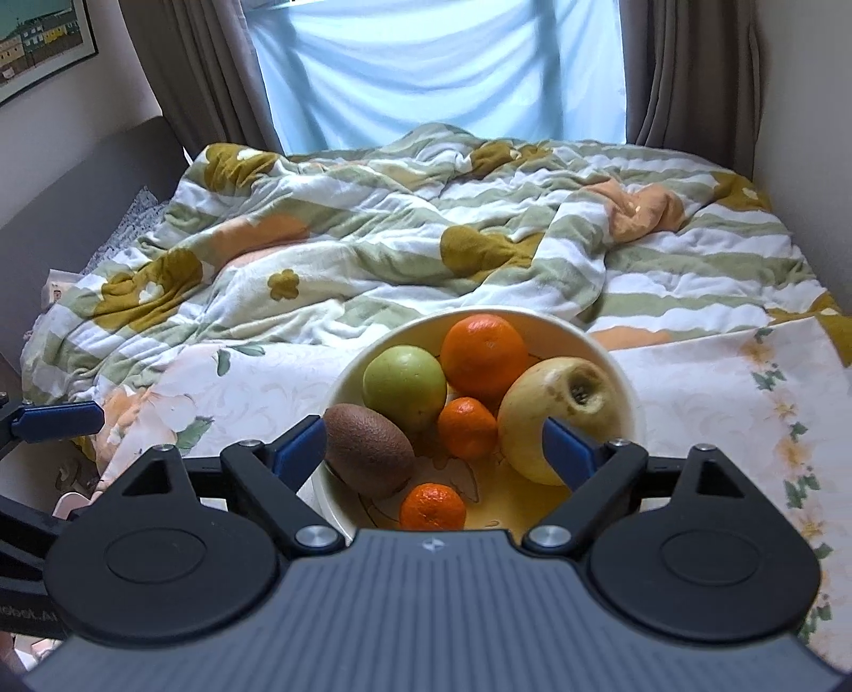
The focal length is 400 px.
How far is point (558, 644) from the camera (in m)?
0.035
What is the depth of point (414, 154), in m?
1.040
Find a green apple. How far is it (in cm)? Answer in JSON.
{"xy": [403, 385], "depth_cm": 23.0}
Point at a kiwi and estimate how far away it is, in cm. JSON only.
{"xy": [371, 455], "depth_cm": 20.1}
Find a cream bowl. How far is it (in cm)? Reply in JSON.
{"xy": [501, 498], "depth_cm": 21.3}
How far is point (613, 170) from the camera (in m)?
0.857
